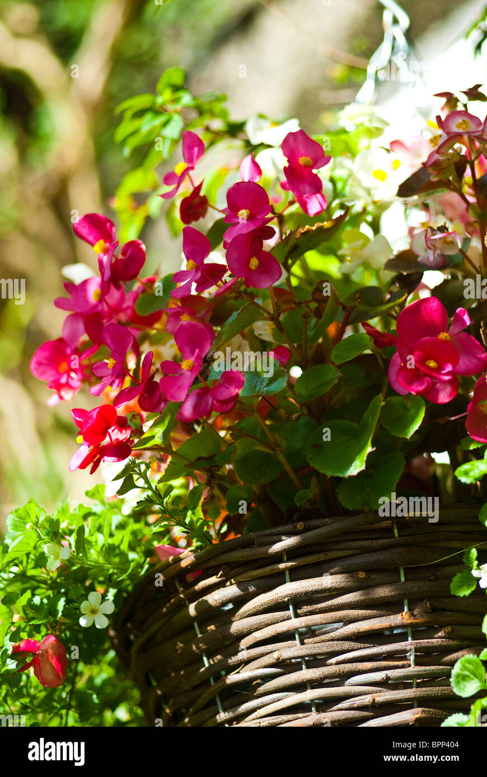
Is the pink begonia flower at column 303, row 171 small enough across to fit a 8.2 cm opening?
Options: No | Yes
Yes
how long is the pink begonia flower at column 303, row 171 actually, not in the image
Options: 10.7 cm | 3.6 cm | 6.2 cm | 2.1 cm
6.2 cm
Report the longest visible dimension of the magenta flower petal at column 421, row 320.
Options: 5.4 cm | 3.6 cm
3.6 cm
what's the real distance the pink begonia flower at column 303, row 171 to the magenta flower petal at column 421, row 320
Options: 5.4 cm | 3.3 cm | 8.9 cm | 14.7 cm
14.7 cm
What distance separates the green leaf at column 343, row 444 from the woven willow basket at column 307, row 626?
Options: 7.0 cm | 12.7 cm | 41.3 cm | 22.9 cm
12.7 cm
